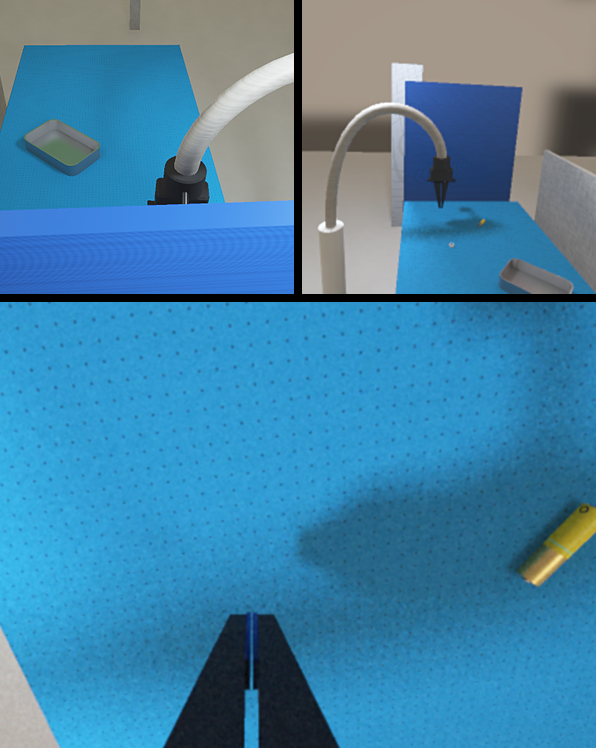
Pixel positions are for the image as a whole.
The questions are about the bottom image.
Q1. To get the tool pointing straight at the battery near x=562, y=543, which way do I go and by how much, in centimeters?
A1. Jog 17.1 centimetres to the right and 0.5 centimetres up.

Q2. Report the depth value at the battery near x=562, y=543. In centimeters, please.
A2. 21.2 centimetres.

